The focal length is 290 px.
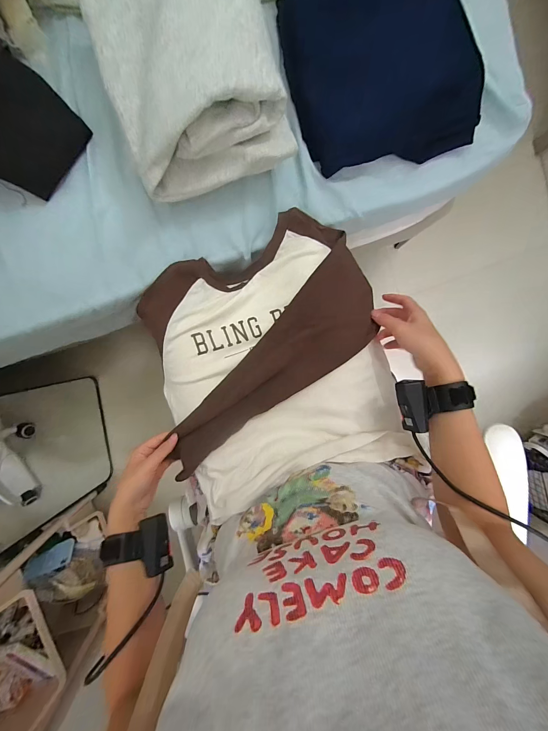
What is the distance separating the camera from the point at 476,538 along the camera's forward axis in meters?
0.28

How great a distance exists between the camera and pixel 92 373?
92.7cm

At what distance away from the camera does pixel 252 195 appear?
0.43 m

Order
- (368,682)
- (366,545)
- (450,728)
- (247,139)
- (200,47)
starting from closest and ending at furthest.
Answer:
1. (450,728)
2. (368,682)
3. (366,545)
4. (200,47)
5. (247,139)

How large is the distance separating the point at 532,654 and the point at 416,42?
622 millimetres

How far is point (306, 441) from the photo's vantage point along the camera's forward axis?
444 mm

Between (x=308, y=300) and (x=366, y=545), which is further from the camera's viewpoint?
(x=308, y=300)

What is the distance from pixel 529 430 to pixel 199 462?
1112 millimetres

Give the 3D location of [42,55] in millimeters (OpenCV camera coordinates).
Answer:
(-323, -431, 401)

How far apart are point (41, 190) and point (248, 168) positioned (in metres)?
0.30

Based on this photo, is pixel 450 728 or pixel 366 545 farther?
pixel 366 545

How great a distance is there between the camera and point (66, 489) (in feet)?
4.31

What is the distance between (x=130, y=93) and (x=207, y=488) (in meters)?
0.53

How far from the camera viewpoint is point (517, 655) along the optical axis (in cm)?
16.2

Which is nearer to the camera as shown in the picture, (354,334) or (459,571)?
(459,571)

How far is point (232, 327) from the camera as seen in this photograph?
446 mm

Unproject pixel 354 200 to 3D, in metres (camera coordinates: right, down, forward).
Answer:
(0.126, -0.259, 0.453)

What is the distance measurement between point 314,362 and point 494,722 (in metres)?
0.35

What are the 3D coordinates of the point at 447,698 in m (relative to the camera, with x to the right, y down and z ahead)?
(0.092, 0.177, 0.151)

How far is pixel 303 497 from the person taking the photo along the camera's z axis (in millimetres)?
353

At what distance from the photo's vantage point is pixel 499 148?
457mm

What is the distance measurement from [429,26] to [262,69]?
0.24 meters

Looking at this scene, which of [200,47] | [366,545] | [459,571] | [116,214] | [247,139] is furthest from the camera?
[116,214]
